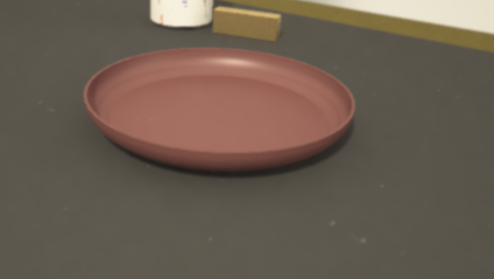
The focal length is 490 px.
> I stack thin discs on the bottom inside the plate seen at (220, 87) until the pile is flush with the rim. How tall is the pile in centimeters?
1.4 centimetres
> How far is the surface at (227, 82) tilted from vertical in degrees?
90°
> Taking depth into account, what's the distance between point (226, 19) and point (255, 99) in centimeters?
14.2 centimetres
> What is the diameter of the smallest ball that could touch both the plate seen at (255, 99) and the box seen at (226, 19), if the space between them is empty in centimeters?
8.4 centimetres
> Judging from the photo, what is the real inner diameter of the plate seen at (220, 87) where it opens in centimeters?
13.2 centimetres
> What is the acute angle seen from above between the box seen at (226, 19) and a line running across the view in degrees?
19°
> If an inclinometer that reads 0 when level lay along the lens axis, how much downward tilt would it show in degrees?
28°
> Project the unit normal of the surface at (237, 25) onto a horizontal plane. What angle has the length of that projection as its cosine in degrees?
0°
